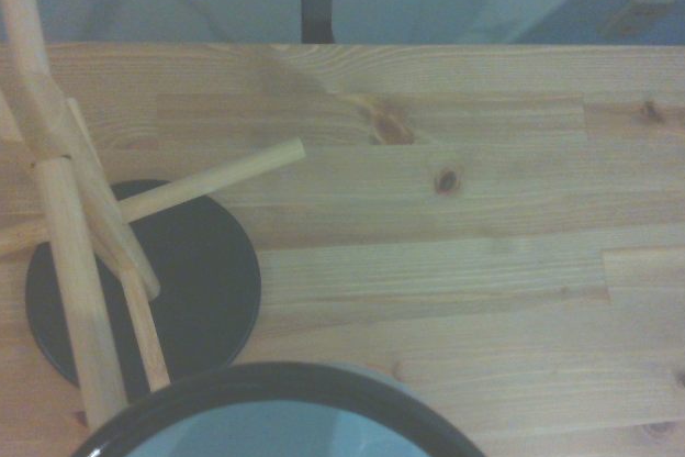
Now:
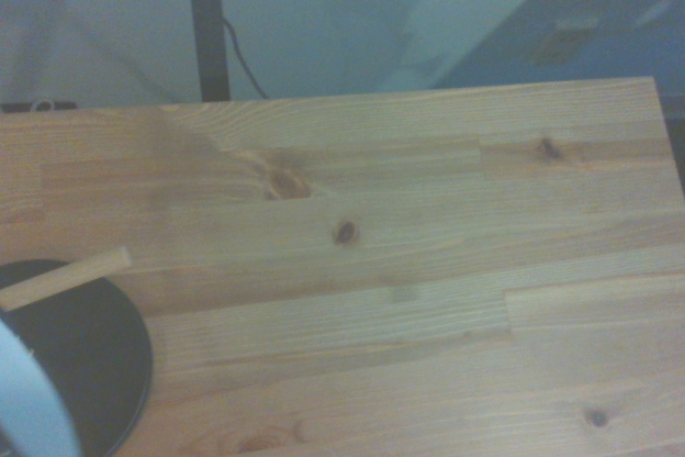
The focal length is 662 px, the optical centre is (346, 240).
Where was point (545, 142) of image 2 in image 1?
[648, 105]
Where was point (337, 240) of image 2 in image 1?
[439, 188]
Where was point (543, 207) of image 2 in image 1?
[645, 169]
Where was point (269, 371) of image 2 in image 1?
[370, 312]
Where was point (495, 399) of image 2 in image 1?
[589, 355]
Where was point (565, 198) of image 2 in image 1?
[667, 161]
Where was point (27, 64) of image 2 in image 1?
[103, 7]
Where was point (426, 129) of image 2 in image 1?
[531, 83]
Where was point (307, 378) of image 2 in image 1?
[406, 321]
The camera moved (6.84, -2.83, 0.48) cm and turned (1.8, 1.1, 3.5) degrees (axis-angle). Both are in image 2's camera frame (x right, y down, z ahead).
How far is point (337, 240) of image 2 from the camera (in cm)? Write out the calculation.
Match in image 1: (439, 188)
Lens distortion: small
Without the rotation = (439, 188) rotated by (-1.8, -1.1, -3.5) degrees = (423, 204)
Shift in x = 423 - 337 = 86 px
Pixels from centre = 423 - 346 = 77 px
Depth = (focal length * move right - pixels from centre * move ahead) / shift = (662 * 6.84 - 77 * 0.48) / 86 = (4528.08 - 36.96) / 86 = 4491.12 / 86 = 52.2 cm
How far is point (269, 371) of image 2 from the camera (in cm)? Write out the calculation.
Match in image 1: (370, 312)
Lens distortion: small
Without the rotation = (370, 312) rotated by (-1.8, -1.1, -3.5) degrees = (362, 332)
Shift in x = 362 - 269 = 93 px
Pixels from centre = 362 - 346 = 16 px
Depth = (focal length * move right - pixels from centre * move ahead) / shift = (662 * 6.84 - 16 * 0.48) / 93 = (4528.08 - 7.68) / 93 = 4520.4 / 93 = 48.6 cm
